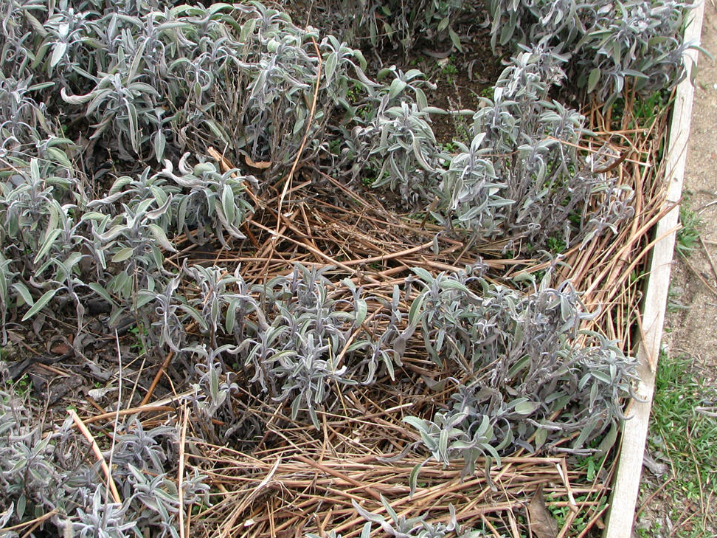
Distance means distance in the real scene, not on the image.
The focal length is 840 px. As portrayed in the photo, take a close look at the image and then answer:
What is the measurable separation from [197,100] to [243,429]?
42.7 inches

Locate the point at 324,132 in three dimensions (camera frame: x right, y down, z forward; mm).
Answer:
(-125, -500, 3079)

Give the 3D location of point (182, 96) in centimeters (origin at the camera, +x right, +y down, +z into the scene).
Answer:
(-62, -61, 293)

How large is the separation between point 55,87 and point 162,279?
2.75 feet

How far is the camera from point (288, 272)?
2836mm

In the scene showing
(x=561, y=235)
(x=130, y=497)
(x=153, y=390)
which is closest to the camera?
(x=130, y=497)

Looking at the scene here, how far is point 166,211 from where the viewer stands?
2515mm

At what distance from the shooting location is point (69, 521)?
1.95m

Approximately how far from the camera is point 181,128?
111 inches

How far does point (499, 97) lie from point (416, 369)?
1000mm

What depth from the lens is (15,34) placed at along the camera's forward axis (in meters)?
2.78

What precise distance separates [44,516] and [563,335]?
148cm

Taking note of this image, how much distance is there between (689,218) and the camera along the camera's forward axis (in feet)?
11.3

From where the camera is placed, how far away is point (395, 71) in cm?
312

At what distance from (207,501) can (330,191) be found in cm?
123

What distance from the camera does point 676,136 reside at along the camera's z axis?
3.36m

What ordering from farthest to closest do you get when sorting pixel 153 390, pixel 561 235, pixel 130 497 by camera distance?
pixel 561 235
pixel 153 390
pixel 130 497

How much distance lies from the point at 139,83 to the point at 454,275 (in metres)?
1.21

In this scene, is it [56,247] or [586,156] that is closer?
[56,247]

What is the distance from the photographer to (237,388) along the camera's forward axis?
2.37 meters

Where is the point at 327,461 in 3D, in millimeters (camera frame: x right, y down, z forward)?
(-92, 551, 2418)

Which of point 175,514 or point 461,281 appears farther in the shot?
point 461,281
